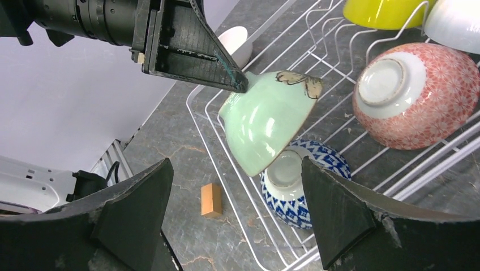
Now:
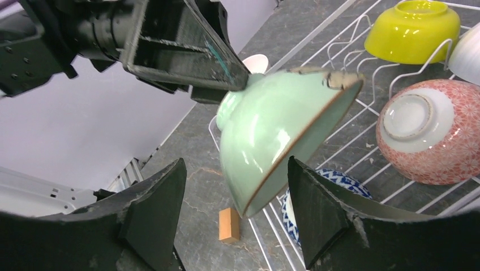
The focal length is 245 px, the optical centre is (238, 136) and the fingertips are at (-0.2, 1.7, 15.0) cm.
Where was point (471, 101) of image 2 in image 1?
[442, 63]
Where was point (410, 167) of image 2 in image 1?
[384, 133]
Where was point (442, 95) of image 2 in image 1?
[416, 58]
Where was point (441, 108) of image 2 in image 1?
[414, 71]
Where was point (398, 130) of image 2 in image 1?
[372, 96]
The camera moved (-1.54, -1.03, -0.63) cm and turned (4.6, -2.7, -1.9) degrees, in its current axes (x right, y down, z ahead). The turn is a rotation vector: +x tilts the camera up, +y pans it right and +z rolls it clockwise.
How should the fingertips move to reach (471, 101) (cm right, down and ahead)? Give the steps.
In image 1: (442, 63)
Lens distortion: small
Corrected for the turn = (442, 63) rotated by (-4.6, 2.7, 1.9) degrees = (460, 88)
Disparity in y = 88 - 101 = -13 px
Pixels from centre = 88 - 136 = -48 px
Depth = (focal length · move down - pixels from centre · move ahead) / disparity = (245 · (-1.03) - (-48) · (-0.63)) / (-13) = (-252.35 - 30.24) / (-13) = -282.59 / (-13) = 21.7 cm
Right of the camera ≈ 20.8 cm
Down from the camera ≈ -3.1 cm
Offset = (right, down, depth) - fingertips = (20.8, -3.1, 21.7) - (-0.2, 1.7, 15.0) = (21.0, -4.8, 6.7) cm
Between the fingers? no
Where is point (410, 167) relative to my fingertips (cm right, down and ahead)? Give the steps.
In image 1: (384, 133)
Lens distortion: small, but the point shifts too little to triangulate reliably
Depth by eye ≈ 25.0 cm
Right of the camera ≈ 17.7 cm
Down from the camera ≈ 3.2 cm
Offset = (right, down, depth) - fingertips = (17.7, 3.2, 25.0) - (-0.2, 1.7, 15.0) = (17.9, 1.5, 10.0) cm
Between the fingers? no
